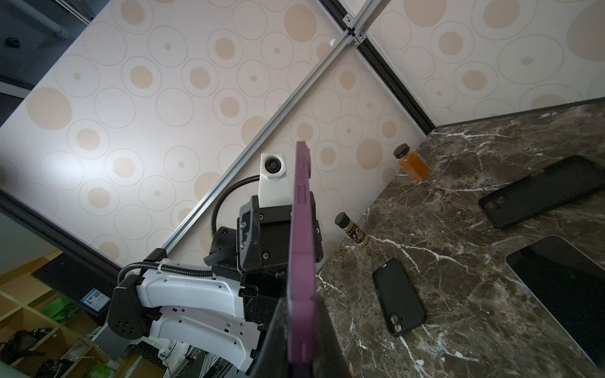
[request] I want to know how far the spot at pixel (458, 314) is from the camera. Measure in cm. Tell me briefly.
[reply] Depth: 33 cm.
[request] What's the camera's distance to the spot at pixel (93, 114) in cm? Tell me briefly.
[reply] Roughly 59 cm from the viewpoint.
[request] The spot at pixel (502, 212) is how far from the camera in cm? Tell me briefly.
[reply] 37 cm.
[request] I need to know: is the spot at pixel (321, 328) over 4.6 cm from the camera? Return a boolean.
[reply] true
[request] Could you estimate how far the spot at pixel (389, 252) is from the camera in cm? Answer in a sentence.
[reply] The camera is 52 cm from the spot at pixel (389, 252).
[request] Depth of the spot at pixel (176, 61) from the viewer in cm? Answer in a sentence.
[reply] That's 62 cm.
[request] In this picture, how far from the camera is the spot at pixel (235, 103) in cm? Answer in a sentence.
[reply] I'd say 66 cm.
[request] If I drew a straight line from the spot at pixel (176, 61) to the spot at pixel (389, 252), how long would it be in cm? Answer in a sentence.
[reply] That's roughly 77 cm.
